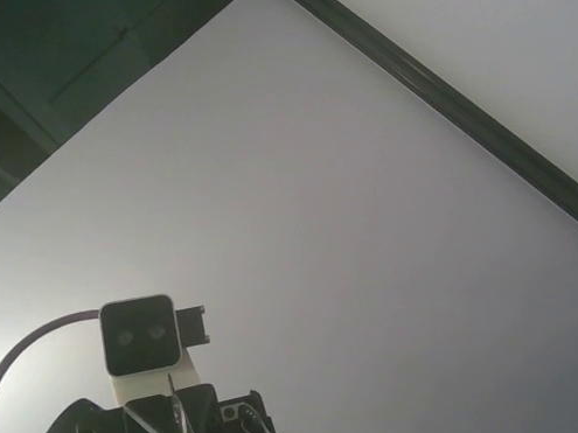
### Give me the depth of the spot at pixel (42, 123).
2.089 m.

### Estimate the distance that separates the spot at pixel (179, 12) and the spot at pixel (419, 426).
2.222 m.

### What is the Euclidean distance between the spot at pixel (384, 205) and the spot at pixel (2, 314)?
0.584 m.

